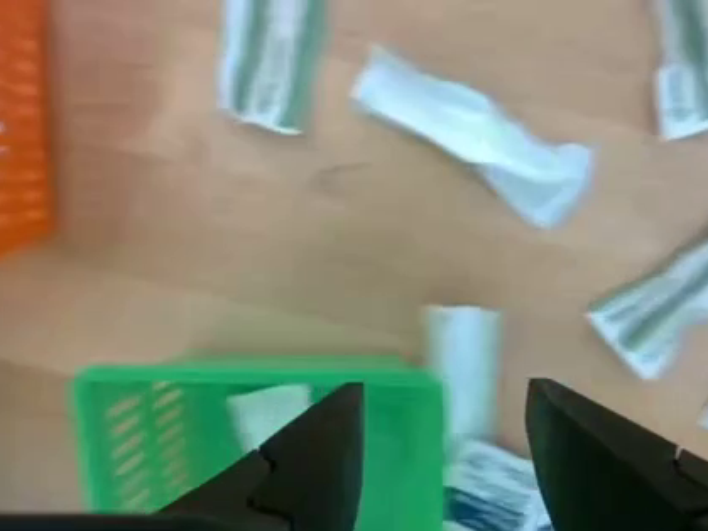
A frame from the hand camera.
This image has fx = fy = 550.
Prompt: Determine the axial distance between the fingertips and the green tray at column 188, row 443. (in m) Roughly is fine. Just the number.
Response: 0.10

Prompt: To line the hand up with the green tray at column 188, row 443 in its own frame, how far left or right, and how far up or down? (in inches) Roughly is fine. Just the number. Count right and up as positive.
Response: [-4, -3]

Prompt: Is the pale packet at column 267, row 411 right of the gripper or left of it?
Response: left

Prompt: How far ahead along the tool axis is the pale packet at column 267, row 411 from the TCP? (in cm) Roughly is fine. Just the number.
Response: 10

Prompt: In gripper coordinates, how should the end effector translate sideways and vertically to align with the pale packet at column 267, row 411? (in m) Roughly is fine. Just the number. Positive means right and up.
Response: [-0.06, -0.06]

